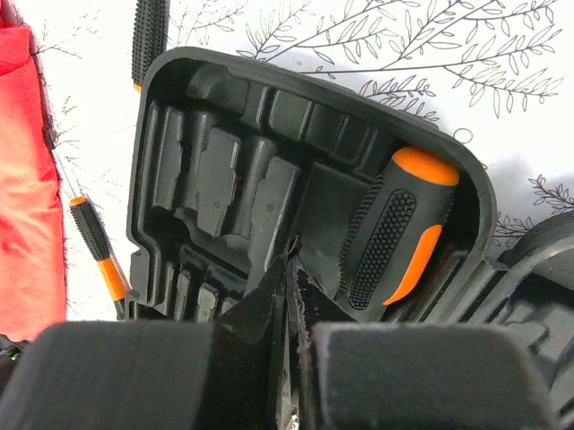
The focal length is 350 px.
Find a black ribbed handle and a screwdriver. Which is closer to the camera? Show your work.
Black ribbed handle: pixel (150, 39), depth ≈ 15.8 cm
Screwdriver: pixel (395, 227), depth ≈ 11.6 cm
Compare the depths: 11.6 < 15.8
Closer: screwdriver
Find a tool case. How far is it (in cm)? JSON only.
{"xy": [256, 154], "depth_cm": 14.2}
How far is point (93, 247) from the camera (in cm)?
24.2
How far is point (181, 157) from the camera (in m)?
0.155
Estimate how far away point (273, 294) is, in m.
0.098
